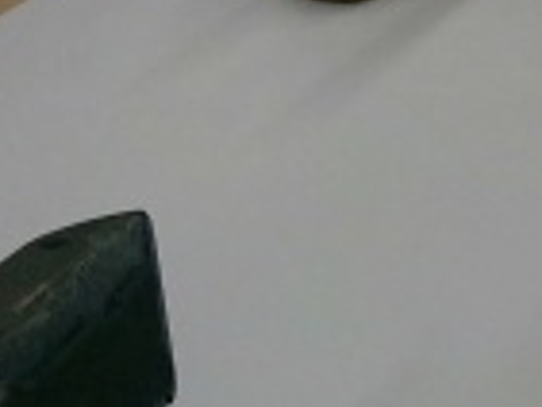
(1) For the log: distance between the spot at (351, 40) and the spot at (174, 224) (inches)?
Solution: About 3.8 inches
(2) What is the distance between the camera and the spot at (259, 251) (inches)?
Solution: About 9.2 inches
(3) Tell me the distance between the camera and the spot at (159, 63). (Unit: inches)
Solution: About 13.6 inches
(4) what is distance of the spot at (174, 224) to the camera
(Unit: inches)
Solution: About 10.1 inches
(5) Which of these two is further from the camera: the spot at (74, 343), the spot at (351, 40)?
Solution: The spot at (351, 40)
(6) The spot at (259, 251) is how far from the spot at (159, 63) (inches)?
Solution: About 5.4 inches
